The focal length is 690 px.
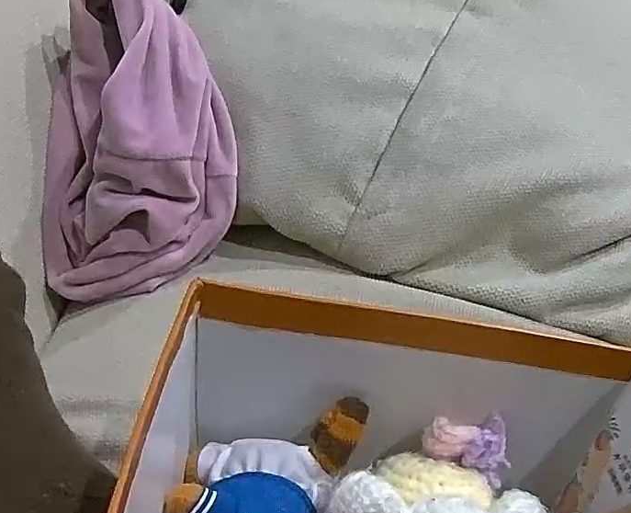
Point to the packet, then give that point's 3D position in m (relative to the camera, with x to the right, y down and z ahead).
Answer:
[629,476], at (0.123, 0.084, 0.238)

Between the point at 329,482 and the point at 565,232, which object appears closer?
the point at 329,482

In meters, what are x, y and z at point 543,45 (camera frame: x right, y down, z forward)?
(0.157, -0.157, 0.459)

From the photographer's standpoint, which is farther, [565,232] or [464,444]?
[565,232]

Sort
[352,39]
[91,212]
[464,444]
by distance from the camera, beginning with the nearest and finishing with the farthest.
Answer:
[464,444] → [91,212] → [352,39]

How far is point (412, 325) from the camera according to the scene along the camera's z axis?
247 millimetres

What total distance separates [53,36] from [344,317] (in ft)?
1.109

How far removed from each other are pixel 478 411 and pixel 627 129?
283mm

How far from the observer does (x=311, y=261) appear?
0.452 meters

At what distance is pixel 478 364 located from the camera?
0.252m

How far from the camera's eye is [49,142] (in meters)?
0.434

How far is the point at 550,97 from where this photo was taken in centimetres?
44.4

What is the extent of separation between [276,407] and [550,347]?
11.0 centimetres

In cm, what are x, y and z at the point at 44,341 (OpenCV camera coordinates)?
(-17.5, 4.8, 41.6)

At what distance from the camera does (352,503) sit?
0.750ft

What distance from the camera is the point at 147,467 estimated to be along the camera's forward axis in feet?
0.653

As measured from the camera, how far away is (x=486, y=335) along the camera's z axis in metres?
0.246

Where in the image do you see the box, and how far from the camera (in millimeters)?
(409, 329), 248 millimeters

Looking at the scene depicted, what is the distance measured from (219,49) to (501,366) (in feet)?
1.023
